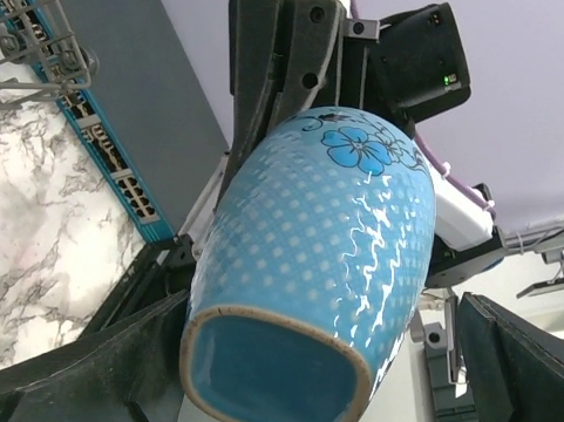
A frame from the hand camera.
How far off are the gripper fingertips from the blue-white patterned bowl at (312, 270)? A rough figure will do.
Approximately 4 cm.
